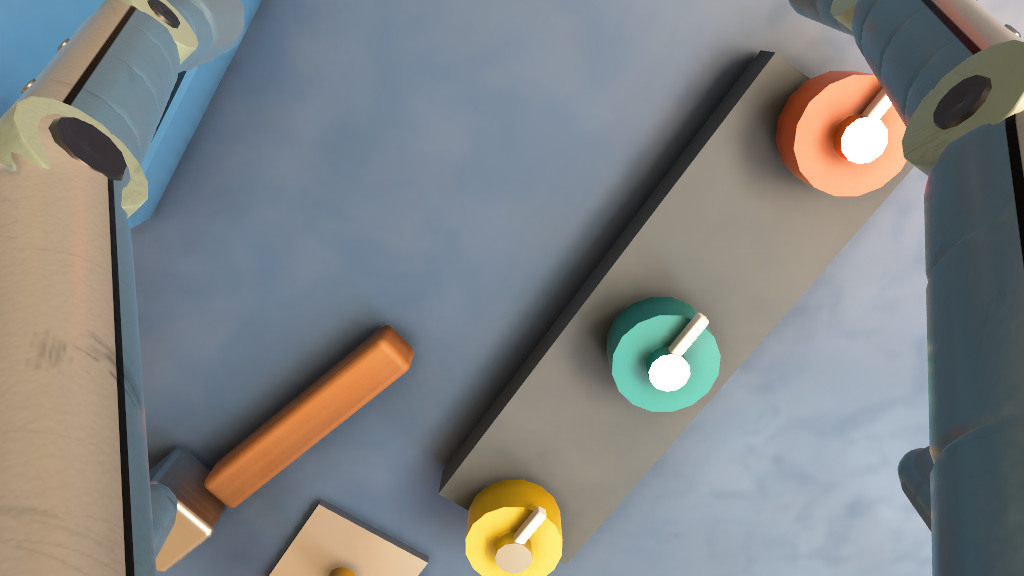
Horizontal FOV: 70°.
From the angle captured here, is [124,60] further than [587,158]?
No

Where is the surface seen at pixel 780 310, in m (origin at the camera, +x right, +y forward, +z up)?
(0.124, 0.339, -0.010)

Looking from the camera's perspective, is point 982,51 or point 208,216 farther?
point 208,216

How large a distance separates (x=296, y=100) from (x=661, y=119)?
0.165m

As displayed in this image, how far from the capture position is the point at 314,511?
1.323ft

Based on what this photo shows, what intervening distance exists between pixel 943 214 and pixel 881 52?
0.038 metres

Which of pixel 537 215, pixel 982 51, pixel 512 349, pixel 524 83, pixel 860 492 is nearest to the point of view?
pixel 982 51

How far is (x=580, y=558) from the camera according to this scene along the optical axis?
1.374 feet

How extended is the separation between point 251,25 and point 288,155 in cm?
5.7

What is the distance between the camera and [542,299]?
364 mm

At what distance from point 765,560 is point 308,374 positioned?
0.275 meters

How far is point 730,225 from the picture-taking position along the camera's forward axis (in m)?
0.326

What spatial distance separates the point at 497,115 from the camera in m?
0.333

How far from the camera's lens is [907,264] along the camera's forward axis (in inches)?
13.98

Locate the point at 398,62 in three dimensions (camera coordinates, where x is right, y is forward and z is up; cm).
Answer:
(-5.0, 32.5, 10.0)

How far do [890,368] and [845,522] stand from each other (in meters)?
0.095

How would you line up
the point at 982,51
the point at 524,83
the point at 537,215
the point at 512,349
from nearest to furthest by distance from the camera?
the point at 982,51 < the point at 524,83 < the point at 537,215 < the point at 512,349

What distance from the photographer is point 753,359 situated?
374 millimetres

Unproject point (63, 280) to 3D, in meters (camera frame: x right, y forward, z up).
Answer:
(-0.035, 0.057, 0.001)

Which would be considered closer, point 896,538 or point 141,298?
point 141,298

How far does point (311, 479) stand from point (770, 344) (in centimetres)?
25.4

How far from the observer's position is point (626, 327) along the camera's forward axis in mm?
323

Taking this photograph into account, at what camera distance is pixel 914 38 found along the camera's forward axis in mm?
84
